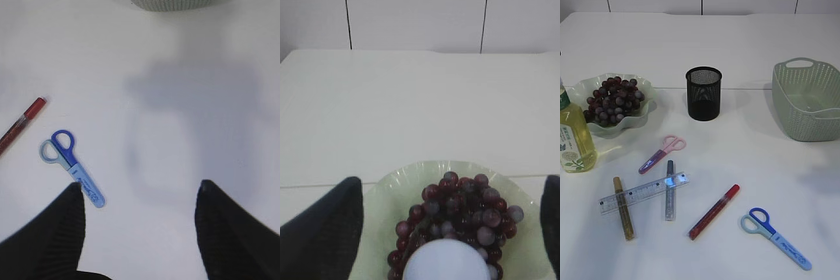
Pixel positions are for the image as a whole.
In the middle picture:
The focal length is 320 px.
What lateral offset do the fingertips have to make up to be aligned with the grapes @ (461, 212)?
right by 1.4cm
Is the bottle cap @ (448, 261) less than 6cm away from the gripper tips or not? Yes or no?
yes
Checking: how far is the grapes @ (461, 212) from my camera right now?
35.7cm
